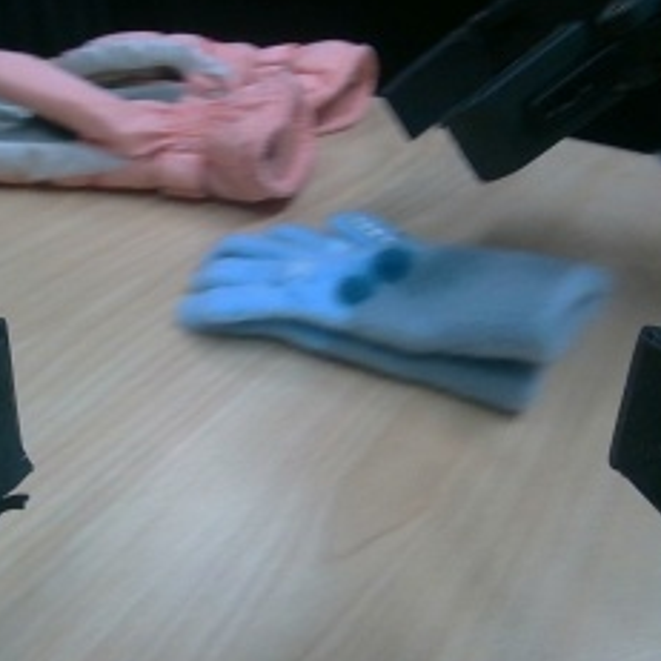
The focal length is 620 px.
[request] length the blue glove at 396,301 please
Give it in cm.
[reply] About 13cm, I think.
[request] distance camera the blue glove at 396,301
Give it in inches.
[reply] It's about 8in away.
